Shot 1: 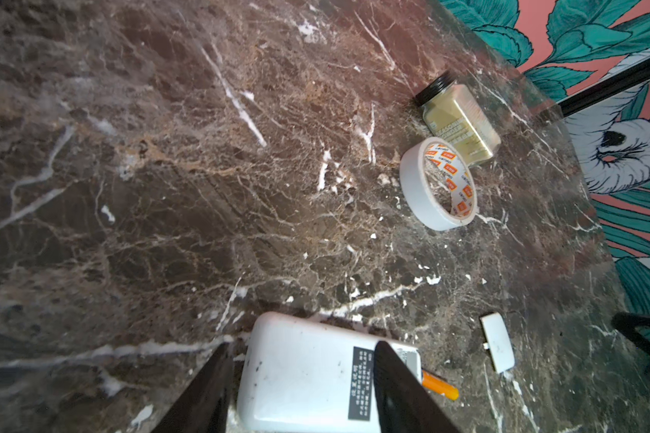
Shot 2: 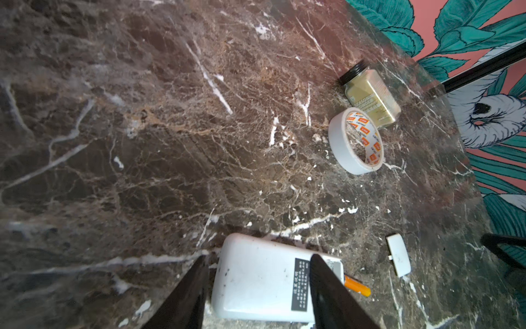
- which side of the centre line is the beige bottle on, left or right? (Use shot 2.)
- Right.
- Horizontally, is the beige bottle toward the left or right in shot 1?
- Right.
